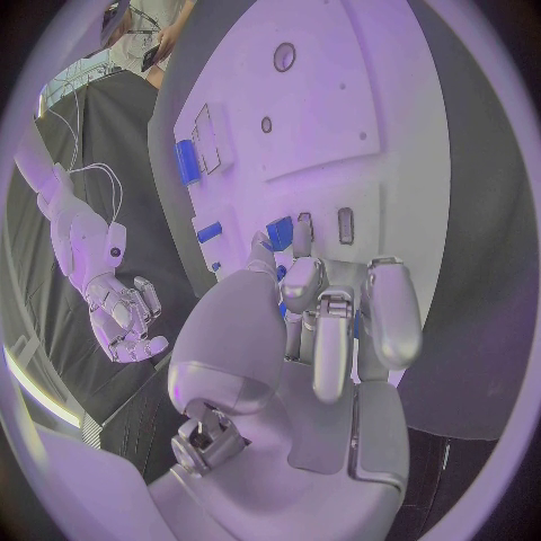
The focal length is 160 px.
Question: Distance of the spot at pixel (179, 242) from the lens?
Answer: 513 mm

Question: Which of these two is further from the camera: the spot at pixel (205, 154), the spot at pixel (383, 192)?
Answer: the spot at pixel (205, 154)

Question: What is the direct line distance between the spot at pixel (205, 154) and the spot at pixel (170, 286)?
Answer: 1068 mm

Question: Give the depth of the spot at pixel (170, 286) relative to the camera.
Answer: 981 mm

